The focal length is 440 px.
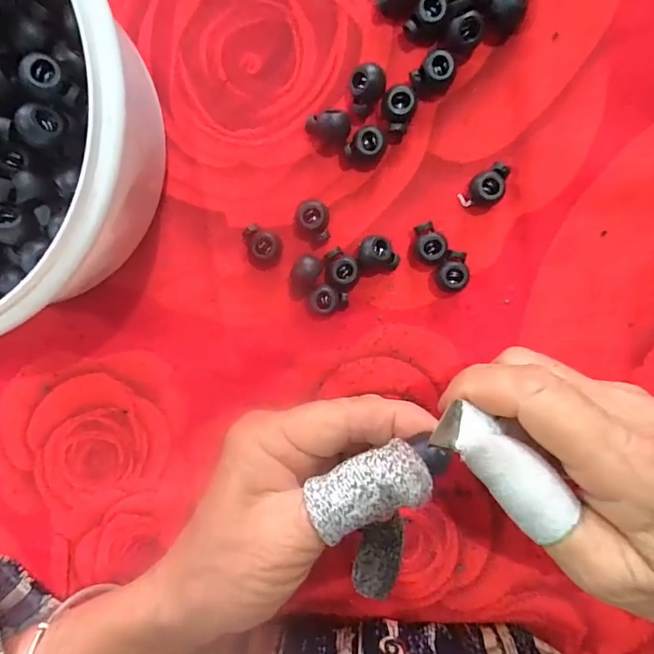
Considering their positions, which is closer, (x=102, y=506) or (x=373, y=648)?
(x=373, y=648)

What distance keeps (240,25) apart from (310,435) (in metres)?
0.18

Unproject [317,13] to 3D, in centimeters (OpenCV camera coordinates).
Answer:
(-0.4, -13.9, 19.4)

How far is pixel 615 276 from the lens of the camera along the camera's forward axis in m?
0.20

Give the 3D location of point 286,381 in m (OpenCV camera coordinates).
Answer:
(-0.021, 0.028, 0.221)

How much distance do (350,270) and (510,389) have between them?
88 millimetres

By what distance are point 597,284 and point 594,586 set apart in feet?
0.42

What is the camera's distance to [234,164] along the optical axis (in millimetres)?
206

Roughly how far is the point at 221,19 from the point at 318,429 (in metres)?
0.18

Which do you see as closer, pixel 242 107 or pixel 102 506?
pixel 242 107

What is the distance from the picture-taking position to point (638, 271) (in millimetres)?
201

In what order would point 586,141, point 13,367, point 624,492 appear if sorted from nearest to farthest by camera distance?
point 624,492 → point 586,141 → point 13,367

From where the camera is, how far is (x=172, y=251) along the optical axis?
21.2 centimetres

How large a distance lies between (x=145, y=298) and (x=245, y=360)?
2.28 inches

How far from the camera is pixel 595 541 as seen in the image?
0.14 metres

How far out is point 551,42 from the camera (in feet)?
0.61

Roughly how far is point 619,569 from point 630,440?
0.134 ft

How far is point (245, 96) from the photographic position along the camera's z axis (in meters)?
0.20

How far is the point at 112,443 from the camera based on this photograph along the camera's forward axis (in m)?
0.23

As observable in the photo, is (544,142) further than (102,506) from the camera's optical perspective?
No

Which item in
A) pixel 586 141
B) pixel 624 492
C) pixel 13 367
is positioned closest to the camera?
pixel 624 492

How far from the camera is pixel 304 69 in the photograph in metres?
0.20

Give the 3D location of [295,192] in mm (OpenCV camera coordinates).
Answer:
(-15, -64, 207)
